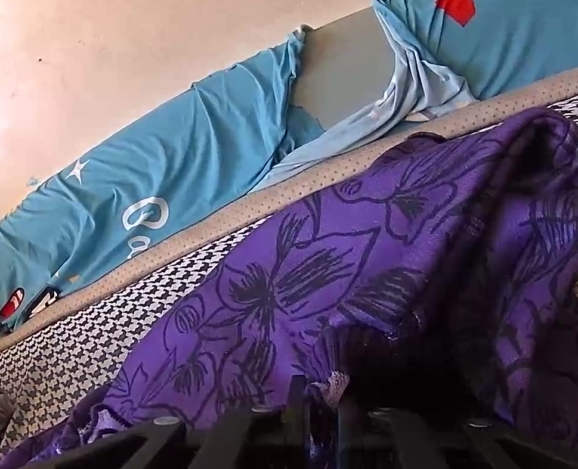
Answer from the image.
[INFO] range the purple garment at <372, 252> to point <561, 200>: 7.8cm.
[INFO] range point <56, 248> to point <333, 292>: 55.7cm.
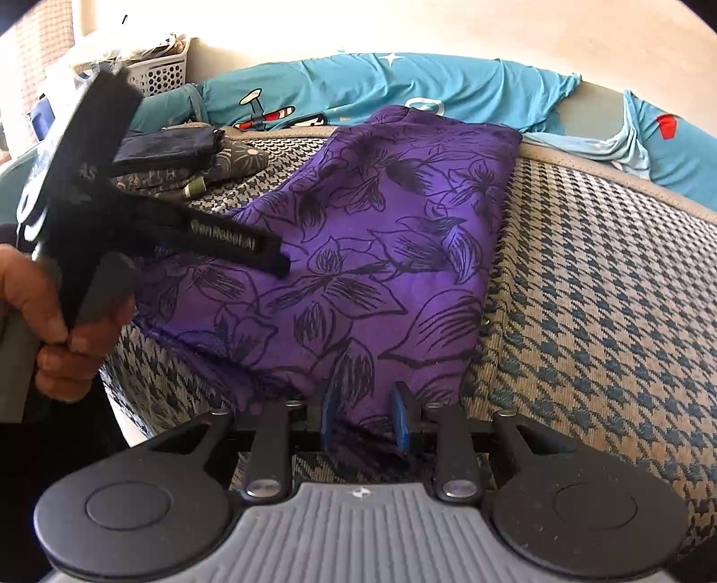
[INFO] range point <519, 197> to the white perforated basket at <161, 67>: 91.6cm.
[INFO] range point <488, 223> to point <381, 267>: 11.0cm.
